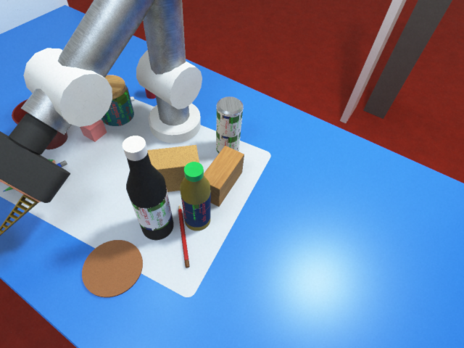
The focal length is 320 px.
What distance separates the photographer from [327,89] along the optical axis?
2.10 meters

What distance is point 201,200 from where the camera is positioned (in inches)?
20.55

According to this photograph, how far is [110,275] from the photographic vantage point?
541 mm

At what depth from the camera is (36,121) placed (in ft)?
1.59

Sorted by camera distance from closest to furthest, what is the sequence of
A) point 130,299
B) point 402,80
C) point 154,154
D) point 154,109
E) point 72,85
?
1. point 72,85
2. point 130,299
3. point 154,154
4. point 154,109
5. point 402,80

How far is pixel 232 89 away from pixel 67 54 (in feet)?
1.50

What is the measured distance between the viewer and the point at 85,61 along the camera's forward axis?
19.04 inches

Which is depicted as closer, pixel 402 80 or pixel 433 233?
pixel 433 233

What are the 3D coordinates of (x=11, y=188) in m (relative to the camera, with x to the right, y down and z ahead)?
(-0.441, 0.030, 0.632)

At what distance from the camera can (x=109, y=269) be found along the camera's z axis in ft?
1.79

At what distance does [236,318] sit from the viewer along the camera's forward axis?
513mm

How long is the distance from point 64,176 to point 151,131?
0.873ft

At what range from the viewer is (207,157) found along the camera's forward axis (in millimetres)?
713

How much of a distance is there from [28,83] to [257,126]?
0.48 metres

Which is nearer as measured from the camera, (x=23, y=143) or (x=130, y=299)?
(x=23, y=143)

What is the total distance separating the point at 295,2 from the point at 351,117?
148.7 cm

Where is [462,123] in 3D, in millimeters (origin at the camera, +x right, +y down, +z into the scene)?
(1431, -312, 1962)

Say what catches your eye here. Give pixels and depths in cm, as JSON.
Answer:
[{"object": "block", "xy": [94, 130], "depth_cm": 70.7}]
